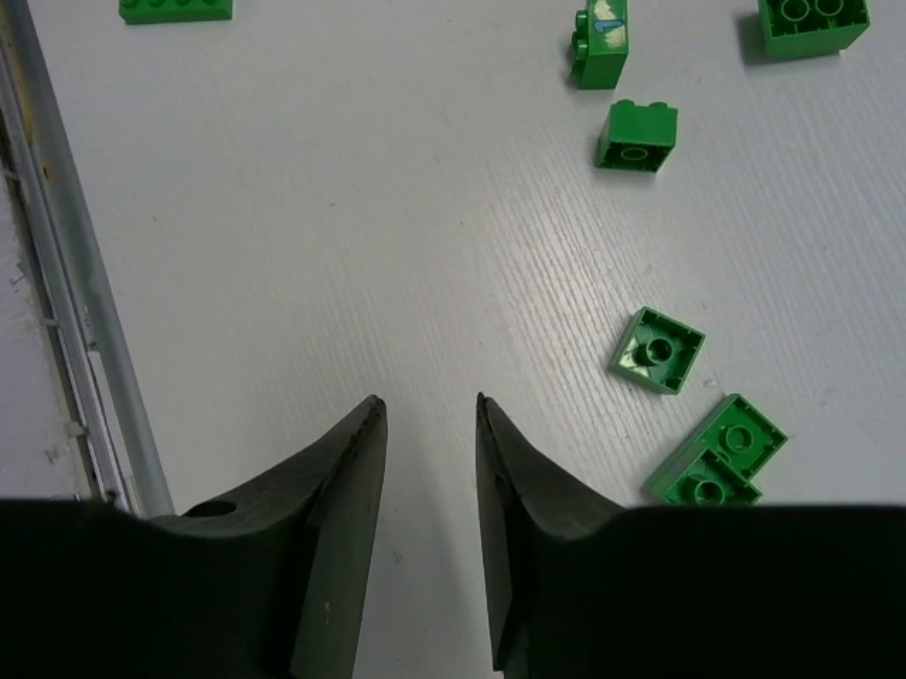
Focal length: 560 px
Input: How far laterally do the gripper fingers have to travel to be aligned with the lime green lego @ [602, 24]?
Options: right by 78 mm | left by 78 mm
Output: right by 78 mm
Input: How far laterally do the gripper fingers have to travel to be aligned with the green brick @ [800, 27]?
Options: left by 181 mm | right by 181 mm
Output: right by 181 mm
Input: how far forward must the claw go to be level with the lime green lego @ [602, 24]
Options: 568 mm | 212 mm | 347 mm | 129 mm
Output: 212 mm
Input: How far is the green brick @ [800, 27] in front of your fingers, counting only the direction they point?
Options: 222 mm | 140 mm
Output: 222 mm
